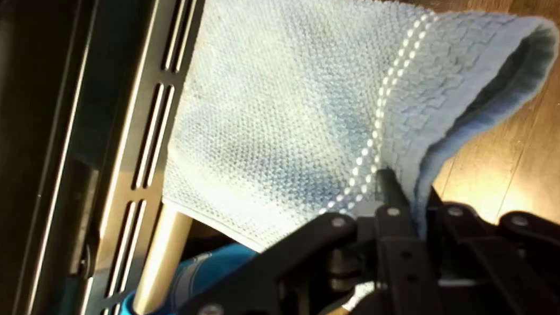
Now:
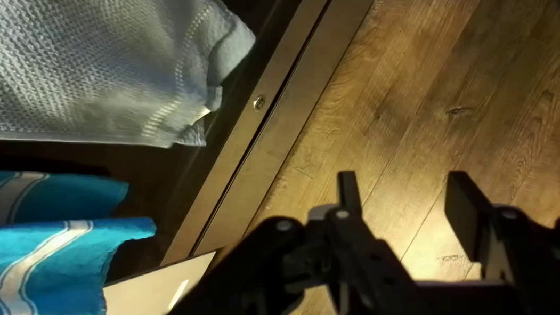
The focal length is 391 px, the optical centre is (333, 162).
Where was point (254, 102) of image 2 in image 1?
hidden
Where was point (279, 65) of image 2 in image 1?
hidden
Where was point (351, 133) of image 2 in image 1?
hidden
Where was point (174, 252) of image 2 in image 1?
hidden
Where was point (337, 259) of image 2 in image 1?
on the gripper
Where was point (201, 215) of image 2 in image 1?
hidden
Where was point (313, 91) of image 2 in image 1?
hidden
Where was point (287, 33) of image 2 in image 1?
hidden
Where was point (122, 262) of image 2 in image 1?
hidden
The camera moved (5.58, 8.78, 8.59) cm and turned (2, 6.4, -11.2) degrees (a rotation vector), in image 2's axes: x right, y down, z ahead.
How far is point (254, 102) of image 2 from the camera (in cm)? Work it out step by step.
Match in image 1: hidden, so can't triangulate
Depth by eye ~ 71.7 cm
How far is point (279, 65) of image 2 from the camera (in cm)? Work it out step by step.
Match in image 1: hidden, so can't triangulate
Depth by eye ~ 72.5 cm
